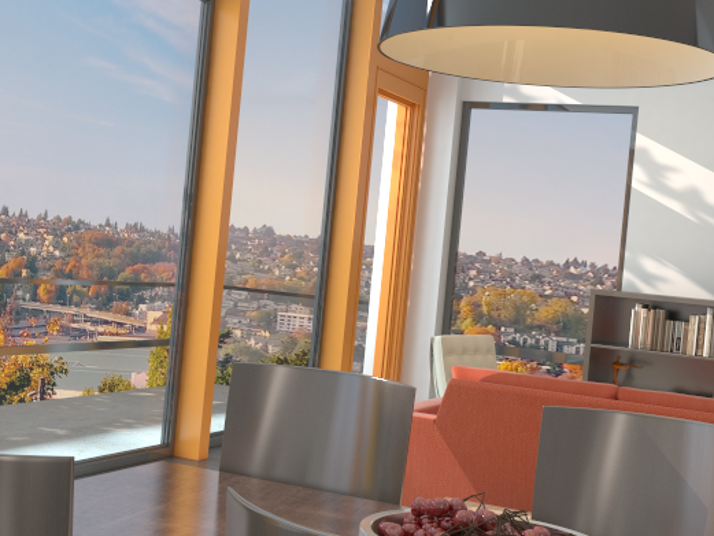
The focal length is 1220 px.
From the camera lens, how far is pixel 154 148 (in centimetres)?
654

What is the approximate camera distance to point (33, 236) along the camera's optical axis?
18.5 feet

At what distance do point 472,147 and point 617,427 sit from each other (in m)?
7.39

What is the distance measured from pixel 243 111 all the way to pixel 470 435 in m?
3.28

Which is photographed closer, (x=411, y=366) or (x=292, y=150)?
(x=292, y=150)

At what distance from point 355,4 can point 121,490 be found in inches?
261

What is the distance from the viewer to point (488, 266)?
9.88 m

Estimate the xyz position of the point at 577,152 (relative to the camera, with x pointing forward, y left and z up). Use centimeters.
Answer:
(963, -172, 90)

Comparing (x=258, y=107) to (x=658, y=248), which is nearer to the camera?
(x=258, y=107)

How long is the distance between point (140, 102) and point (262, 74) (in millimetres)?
1396

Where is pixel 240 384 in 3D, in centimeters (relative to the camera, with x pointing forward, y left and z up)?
(296, 29, -28)

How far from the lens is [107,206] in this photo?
244 inches

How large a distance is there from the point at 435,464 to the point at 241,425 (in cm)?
207

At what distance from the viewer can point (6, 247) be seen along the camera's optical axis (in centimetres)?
547

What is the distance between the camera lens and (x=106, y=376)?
632cm

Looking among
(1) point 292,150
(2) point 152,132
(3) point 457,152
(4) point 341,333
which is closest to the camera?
(2) point 152,132

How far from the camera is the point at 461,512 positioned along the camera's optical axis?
204cm

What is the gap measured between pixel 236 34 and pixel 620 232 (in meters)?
3.91

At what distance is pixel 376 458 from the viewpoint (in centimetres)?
287

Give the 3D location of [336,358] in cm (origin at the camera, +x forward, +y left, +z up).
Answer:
(872, 15, -65)

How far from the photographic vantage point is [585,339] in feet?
28.9

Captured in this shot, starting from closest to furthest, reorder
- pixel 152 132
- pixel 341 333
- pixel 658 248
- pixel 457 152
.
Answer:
pixel 152 132 → pixel 341 333 → pixel 658 248 → pixel 457 152
